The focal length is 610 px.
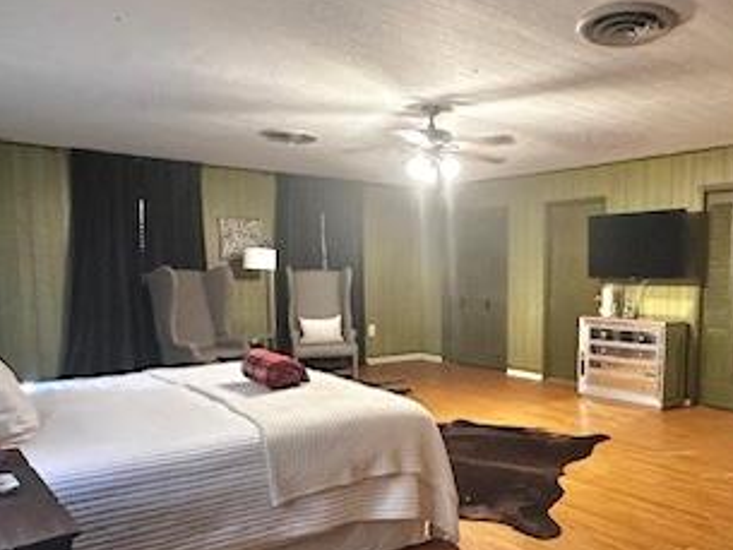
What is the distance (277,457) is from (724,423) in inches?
154

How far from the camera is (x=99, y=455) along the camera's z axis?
222 cm

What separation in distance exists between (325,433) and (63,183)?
15.8 ft

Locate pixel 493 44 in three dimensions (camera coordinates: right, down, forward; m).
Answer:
(0.64, -1.10, 2.99)

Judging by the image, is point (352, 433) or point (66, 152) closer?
point (352, 433)

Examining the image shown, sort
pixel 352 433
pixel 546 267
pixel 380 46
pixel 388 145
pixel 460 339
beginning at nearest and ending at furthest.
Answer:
pixel 352 433 < pixel 380 46 < pixel 388 145 < pixel 546 267 < pixel 460 339

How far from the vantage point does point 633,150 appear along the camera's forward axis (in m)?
5.27

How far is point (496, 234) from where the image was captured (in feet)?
24.2

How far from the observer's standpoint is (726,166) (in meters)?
4.91

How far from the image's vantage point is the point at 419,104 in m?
4.10

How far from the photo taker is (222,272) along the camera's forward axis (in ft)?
21.3

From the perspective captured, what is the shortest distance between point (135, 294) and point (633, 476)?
501cm

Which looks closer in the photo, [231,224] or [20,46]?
[20,46]

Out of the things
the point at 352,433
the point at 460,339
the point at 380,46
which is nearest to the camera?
the point at 352,433

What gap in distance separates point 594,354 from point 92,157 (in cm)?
506

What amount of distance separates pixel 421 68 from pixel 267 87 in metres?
0.99

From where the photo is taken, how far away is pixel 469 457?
3.99m

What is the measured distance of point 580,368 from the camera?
581 centimetres

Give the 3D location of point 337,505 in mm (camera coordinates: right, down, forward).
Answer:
(-97, 955, 2510)

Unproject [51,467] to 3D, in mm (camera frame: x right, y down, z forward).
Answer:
(-953, 622, 2135)

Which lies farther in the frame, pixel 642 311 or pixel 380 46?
pixel 642 311

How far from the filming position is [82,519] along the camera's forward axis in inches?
81.4

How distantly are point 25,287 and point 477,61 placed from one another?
4800 mm
